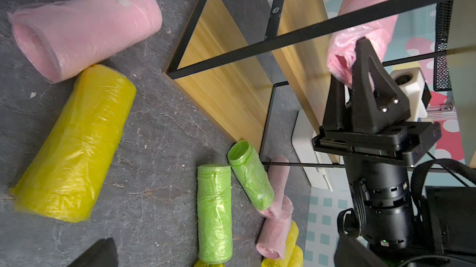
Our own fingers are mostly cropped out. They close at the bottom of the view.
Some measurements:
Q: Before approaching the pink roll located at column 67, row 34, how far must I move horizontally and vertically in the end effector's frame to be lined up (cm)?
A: You'd move 12.9 cm left and 6.5 cm up.
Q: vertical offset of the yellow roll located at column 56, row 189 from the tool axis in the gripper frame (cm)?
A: It's 3.7 cm down in the gripper's frame.
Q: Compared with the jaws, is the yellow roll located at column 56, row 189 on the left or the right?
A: Left!
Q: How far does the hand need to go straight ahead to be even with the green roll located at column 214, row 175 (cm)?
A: Approx. 21.1 cm.
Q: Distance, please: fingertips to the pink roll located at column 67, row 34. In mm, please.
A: 201 mm in a straight line.
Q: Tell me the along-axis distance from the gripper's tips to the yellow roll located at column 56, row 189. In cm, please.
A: 7.8 cm in the pointing direction.
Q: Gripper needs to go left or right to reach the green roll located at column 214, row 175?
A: Looks like left.
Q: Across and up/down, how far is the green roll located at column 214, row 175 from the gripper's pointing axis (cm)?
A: It's 1.2 cm left and 13.0 cm down.
